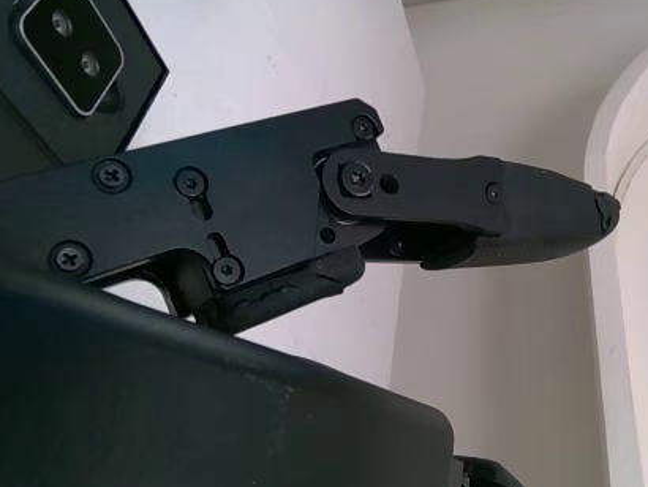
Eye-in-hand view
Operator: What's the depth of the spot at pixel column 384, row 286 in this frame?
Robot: Approximately 26.8 in
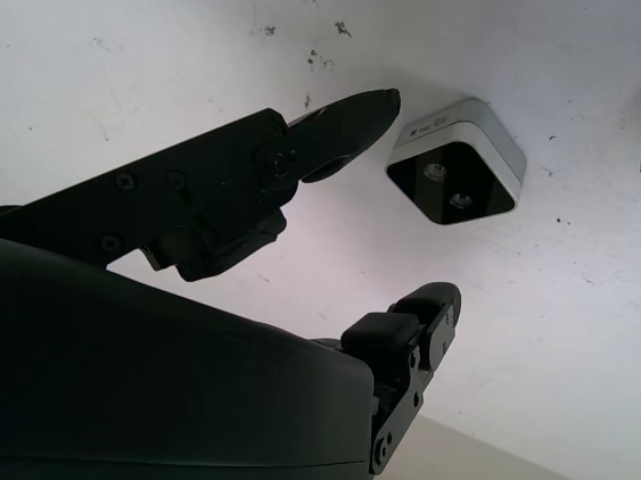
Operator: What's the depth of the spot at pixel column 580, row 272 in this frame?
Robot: Approximately 8.5 in
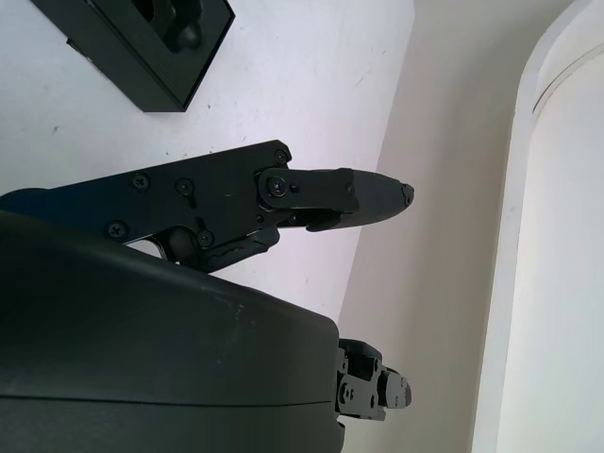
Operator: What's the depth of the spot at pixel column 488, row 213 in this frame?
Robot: Approximately 23.5 in
